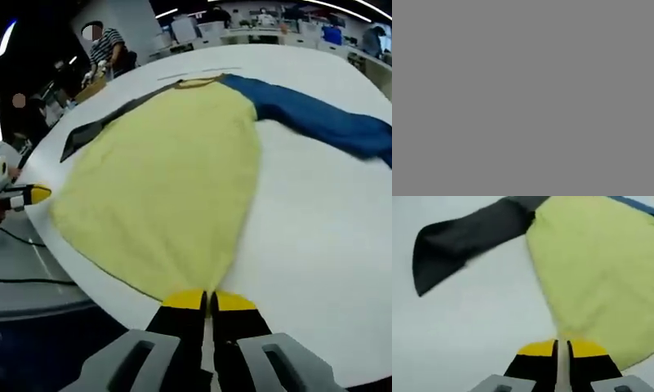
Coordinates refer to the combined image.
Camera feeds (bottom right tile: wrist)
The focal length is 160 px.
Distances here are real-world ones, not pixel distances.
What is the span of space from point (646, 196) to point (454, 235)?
0.700m

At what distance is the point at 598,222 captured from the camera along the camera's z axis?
0.249 m

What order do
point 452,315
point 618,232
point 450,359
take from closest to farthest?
1. point 450,359
2. point 452,315
3. point 618,232

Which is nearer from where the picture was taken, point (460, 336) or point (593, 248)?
point (460, 336)

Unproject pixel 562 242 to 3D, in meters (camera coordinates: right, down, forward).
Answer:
(0.057, -0.077, 0.216)

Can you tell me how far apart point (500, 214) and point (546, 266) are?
0.498ft

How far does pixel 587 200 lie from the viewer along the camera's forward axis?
1.011 ft

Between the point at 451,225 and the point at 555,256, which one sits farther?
the point at 451,225

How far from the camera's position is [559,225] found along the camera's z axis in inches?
9.44

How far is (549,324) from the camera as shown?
6.01 inches

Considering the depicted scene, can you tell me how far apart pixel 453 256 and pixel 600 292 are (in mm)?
203

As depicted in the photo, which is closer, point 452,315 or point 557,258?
point 452,315

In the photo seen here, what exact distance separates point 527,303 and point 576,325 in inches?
2.23

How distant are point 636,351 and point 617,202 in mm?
382

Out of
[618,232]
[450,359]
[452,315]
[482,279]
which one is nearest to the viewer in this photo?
[450,359]

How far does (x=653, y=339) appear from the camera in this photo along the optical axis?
0.125m

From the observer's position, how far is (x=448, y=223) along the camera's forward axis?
244 millimetres

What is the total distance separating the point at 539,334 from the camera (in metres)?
0.148

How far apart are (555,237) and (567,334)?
14.7 cm

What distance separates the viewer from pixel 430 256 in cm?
20.5

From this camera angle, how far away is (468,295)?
0.577 ft

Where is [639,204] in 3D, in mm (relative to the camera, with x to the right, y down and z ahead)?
(343, -272, 318)

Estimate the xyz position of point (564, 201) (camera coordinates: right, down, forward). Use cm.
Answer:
(8.4, -20.7, 29.7)
